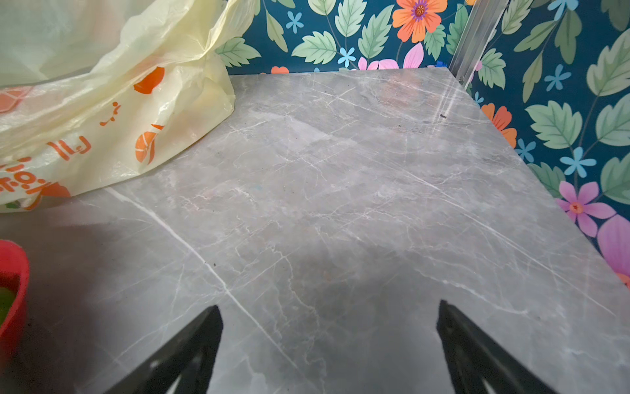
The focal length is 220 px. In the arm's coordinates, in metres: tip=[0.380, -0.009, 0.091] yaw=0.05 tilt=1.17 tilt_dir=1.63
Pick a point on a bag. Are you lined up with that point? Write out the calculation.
Bag: pixel (93, 127)
Where the gripper would land, going straight down: (326, 348)
Gap right in the picture ≈ -0.198 m
Gap up in the picture ≈ 0.134 m
Picture right, in the arm's axes = (cos(yaw), sin(yaw)) = (cos(0.05), sin(0.05)) = (0.999, 0.050)
Picture up, in the arm's axes = (-sin(yaw), cos(yaw)) = (-0.050, 0.999)
Move = gap right × picture right + gap up × picture up = -0.198 × (0.999, 0.050) + 0.134 × (-0.050, 0.999) = (-0.205, 0.124) m
Goal = tip + move = (0.380, -0.009) + (-0.205, 0.124) = (0.175, 0.115) m
Distance to move = √((-0.205)² + 0.124²) = 0.240 m
Lined up (within 0.02 m)? 0.240 ≥ 0.02, so no
